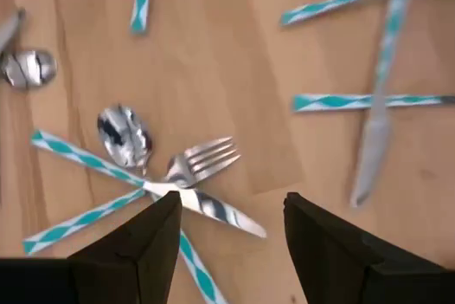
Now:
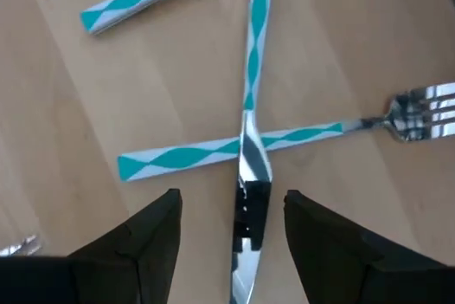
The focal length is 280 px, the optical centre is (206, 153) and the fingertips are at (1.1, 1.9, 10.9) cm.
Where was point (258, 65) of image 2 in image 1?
[392, 53]
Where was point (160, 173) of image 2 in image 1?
[319, 109]
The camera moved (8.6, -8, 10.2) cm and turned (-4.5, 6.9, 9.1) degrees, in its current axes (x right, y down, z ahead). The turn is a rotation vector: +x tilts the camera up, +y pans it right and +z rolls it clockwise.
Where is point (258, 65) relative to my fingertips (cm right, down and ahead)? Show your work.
Match in image 1: (392, 53)
Lens distortion: small
Without the rotation = (392, 53) rotated by (4.5, -6.9, -9.1) degrees = (334, 10)
Disparity in x = 334 - 258 = 76 px
Pixels from centre = 334 - 206 = 128 px
Depth = (focal length * move right - pixels from centre * move ahead) / disparity = (280 * 8.6 - 128 * 10.2) / 76 = (2408 - 1305.6) / 76 = 1102.4 / 76 = 14.5 cm
Right of the camera = (x - centre x) * depth / focal length = (258 - 206) * 14.5 / 280 = 2.7 cm
Down from the camera = (y - centre y) * depth / focal length = (65 - 153) * 14.5 / 280 = -4.6 cm
From the fingertips = (right, down, depth) - fingertips = (2.7, -4.6, 14.5) - (1.1, 1.9, 10.9) = (1.6, -6.5, 3.6) cm
Between the fingers? no
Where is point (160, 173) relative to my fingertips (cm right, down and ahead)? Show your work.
Match in image 1: (319, 109)
Lens distortion: small
Without the rotation = (319, 109) rotated by (4.5, -6.9, -9.1) degrees = (273, 74)
Disparity in x = 273 - 160 = 113 px
Pixels from centre = 273 - 206 = 67 px
Depth = (focal length * move right - pixels from centre * move ahead) / disparity = (280 * 8.6 - 67 * 10.2) / 113 = (2408 - 683.4) / 113 = 1724.6 / 113 = 15.3 cm
Right of the camera = (x - centre x) * depth / focal length = (160 - 206) * 15.3 / 280 = -2.5 cm
Down from the camera = (y - centre y) * depth / focal length = (173 - 153) * 15.3 / 280 = 1.1 cm
From the fingertips = (right, down, depth) - fingertips = (-2.5, 1.1, 15.3) - (1.1, 1.9, 10.9) = (-3.6, -0.8, 4.4) cm
Between the fingers? no
